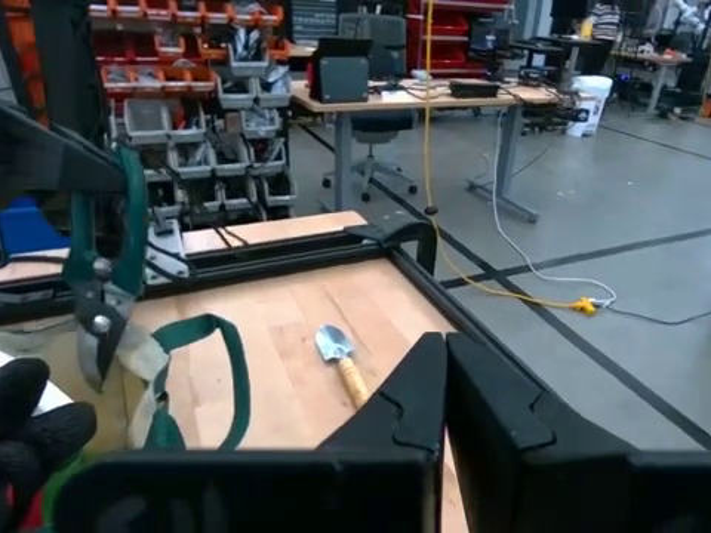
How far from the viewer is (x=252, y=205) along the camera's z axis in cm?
235.5

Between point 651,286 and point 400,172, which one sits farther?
point 400,172

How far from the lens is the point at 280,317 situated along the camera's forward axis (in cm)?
59.7

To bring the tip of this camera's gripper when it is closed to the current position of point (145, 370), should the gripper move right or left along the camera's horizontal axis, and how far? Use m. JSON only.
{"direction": "left", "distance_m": 0.153}

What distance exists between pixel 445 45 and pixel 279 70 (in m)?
3.250

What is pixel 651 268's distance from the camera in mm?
2521

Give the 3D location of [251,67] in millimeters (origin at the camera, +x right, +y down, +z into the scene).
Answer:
(-437, -842, 2059)

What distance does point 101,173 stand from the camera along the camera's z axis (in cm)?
31.4

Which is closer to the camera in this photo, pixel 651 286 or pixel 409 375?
pixel 409 375

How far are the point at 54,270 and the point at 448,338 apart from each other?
720 millimetres

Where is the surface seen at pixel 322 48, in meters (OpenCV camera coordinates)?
(-0.141, -0.949, 2.093)

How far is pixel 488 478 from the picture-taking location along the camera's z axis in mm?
70

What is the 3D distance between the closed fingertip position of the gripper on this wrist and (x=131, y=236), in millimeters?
274

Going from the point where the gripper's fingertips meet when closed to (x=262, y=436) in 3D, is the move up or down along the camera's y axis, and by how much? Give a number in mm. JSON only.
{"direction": "down", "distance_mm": 133}

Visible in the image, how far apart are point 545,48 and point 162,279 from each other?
5.309 metres

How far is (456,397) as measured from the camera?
8.6 cm

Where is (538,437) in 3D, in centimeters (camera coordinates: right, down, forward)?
(2.3, 2.2, 5.8)

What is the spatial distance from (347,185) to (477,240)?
0.842m

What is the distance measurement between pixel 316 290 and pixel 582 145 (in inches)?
195.12

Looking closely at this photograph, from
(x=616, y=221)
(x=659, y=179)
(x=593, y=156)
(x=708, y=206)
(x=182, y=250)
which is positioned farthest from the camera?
(x=593, y=156)

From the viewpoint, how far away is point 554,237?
284.9 centimetres

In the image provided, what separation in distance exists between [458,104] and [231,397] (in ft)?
7.442

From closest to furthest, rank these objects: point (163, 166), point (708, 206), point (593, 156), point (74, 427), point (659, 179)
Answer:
point (74, 427), point (163, 166), point (708, 206), point (659, 179), point (593, 156)

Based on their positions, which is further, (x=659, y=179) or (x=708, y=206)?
(x=659, y=179)

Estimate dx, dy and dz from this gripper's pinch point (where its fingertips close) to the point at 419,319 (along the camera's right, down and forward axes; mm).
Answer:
(63, 47, 490)

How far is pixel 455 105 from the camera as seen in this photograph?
7.944 ft

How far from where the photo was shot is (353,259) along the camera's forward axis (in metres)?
0.719
